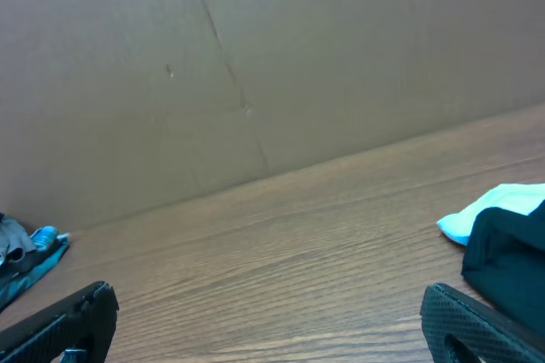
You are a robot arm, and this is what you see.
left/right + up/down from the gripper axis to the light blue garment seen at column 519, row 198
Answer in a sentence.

Move the gripper 0.278m right and 0.097m down.

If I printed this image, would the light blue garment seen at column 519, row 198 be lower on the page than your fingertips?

No.

